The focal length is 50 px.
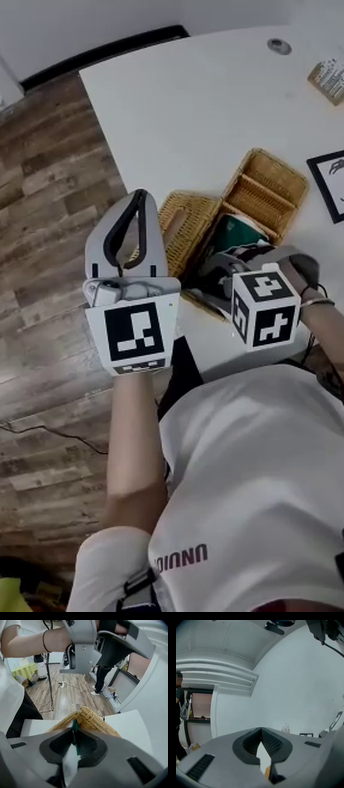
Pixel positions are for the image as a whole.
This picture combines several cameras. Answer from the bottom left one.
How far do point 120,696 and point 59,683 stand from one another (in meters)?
2.191

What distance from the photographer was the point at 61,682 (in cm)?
176.2

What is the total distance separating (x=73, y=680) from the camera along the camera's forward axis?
199.9cm

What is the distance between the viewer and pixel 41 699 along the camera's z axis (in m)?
1.163

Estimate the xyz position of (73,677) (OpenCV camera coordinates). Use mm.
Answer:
(-453, -1233, 2174)

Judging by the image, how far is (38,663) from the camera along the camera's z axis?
1.134 meters

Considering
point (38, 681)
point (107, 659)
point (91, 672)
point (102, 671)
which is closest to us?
point (107, 659)

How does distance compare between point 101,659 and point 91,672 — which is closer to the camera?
point 101,659

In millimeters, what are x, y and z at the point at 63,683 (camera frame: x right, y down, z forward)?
(-746, -797, 1768)

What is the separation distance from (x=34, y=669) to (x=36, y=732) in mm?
2402

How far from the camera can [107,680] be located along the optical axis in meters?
1.966

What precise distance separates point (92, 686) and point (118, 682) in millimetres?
898

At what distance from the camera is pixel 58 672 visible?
7.466ft

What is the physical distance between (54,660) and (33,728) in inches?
178.01

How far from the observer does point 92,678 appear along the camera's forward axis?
2428mm

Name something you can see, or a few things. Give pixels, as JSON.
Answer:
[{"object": "pack", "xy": [75, 726]}, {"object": "tissue", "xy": [69, 763]}, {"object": "basket", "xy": [97, 719]}]

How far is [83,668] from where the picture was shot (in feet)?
0.321

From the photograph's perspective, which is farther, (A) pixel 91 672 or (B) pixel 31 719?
(A) pixel 91 672
